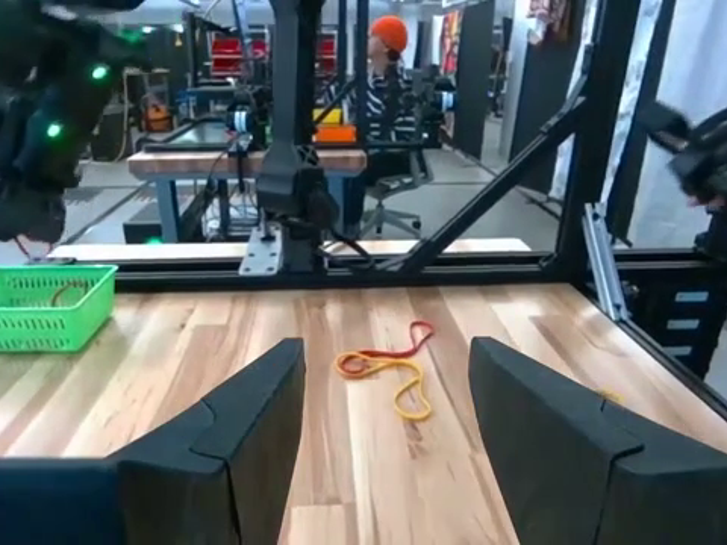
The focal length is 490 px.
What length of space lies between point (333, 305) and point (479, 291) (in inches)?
7.54

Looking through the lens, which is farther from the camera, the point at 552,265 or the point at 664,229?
the point at 664,229

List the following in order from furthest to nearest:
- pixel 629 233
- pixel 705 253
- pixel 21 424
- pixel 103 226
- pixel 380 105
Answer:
pixel 103 226, pixel 629 233, pixel 380 105, pixel 705 253, pixel 21 424

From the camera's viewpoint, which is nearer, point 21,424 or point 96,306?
point 21,424

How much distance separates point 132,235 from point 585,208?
190.2 cm

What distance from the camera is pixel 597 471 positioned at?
0.06 meters

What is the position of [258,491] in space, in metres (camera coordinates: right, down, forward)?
(-0.015, 0.031, 0.068)

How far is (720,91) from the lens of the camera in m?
2.29

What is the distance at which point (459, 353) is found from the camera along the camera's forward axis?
50.8cm

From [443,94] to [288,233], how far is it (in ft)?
3.83

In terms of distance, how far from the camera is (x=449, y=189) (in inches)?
159.27

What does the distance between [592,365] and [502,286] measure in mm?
187

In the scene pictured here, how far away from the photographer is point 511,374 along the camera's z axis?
0.09 metres

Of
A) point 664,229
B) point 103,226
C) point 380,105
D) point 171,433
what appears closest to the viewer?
point 171,433

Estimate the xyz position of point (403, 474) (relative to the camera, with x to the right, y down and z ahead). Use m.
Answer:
(0.029, 0.147, 0.356)

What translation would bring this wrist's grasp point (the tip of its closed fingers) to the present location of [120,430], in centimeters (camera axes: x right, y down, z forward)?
(-20.5, 10.9, 28.0)

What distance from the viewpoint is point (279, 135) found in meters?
0.58

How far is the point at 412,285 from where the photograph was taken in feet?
2.15

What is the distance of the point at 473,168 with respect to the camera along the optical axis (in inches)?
190.85

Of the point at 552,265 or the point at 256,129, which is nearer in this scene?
the point at 552,265

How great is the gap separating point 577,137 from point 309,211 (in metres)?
0.34

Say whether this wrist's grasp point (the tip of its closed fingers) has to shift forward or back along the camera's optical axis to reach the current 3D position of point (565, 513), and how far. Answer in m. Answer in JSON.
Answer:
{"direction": "back", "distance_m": 0.040}

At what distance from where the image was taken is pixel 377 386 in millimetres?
453

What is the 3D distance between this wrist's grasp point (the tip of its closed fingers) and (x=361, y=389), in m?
0.35

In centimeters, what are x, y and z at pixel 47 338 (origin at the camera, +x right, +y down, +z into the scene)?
(-31.9, 6.6, 48.1)

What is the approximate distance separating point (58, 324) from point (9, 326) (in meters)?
0.05

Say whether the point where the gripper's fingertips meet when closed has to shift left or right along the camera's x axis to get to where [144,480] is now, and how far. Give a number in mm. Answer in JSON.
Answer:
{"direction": "left", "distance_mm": 24}
